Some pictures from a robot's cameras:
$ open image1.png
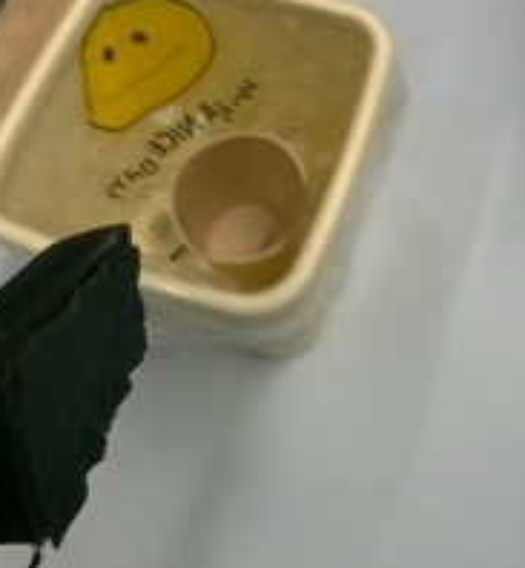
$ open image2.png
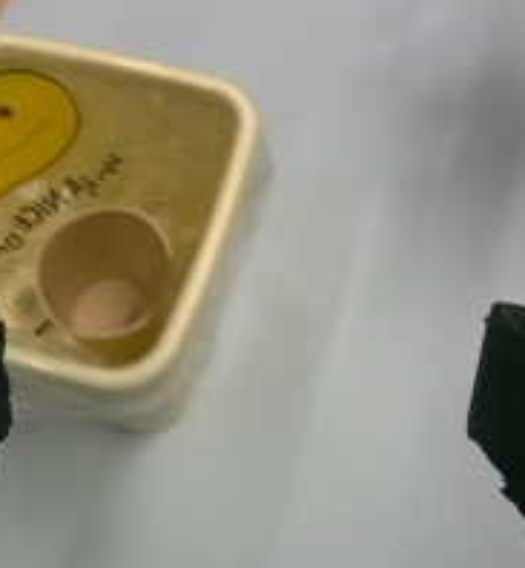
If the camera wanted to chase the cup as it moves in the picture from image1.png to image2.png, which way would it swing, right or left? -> left
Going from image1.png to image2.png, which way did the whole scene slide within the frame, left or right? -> left
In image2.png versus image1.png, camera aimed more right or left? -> right
